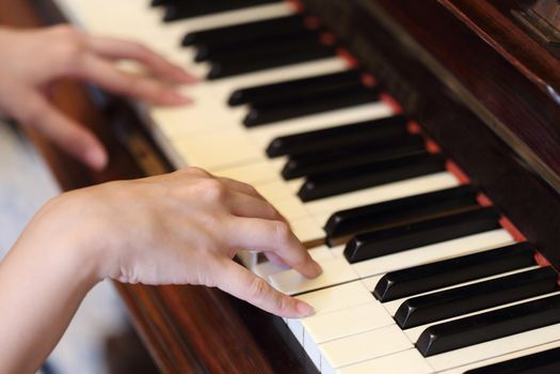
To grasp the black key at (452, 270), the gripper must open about 1.3 cm.
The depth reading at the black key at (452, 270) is 76.6 cm.
